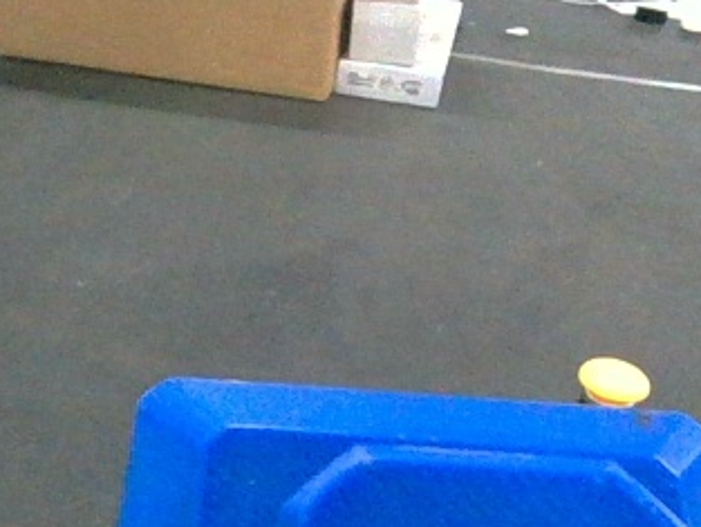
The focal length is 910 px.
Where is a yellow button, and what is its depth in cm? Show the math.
Pixel: (612, 382)
Opposite edges: (578, 381), (648, 381)
Size in pixels = 648 - 578 = 70 px
Real size ≈ 3.9 cm
Depth = focal length × real size / size in pixels = 910 × 3.9 / 70 = 50.7 cm
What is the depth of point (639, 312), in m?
0.764
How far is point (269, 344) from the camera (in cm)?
66.5
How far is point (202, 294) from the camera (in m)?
0.722
